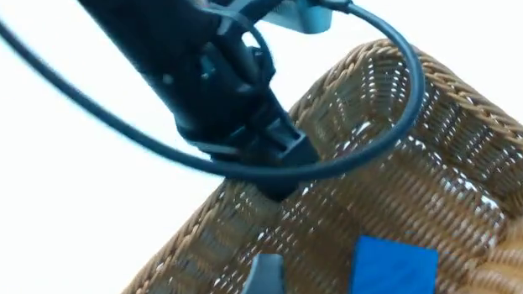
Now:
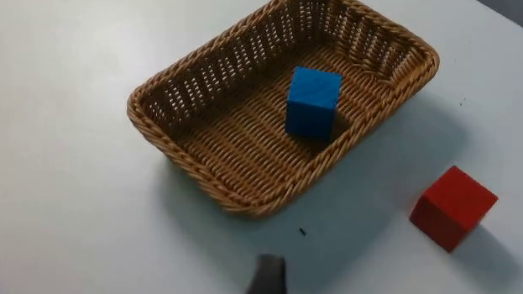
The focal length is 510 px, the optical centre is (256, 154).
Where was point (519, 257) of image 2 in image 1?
out of view
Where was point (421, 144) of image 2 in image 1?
out of view
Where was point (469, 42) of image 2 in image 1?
out of view
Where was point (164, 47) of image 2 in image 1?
hidden
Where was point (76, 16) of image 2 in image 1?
[121, 64]
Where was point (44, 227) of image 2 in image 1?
out of view
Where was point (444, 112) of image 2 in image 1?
out of view
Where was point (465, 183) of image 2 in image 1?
out of view
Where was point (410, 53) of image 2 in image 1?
out of view
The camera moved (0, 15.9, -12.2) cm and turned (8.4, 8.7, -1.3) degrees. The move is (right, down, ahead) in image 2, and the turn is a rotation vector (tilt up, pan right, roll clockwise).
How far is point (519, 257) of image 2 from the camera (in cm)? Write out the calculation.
Match in image 1: out of view, so can't triangulate
Estimated depth: about 48.4 cm
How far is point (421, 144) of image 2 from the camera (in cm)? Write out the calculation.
Match in image 1: out of view, so can't triangulate
Estimated depth: about 56.1 cm
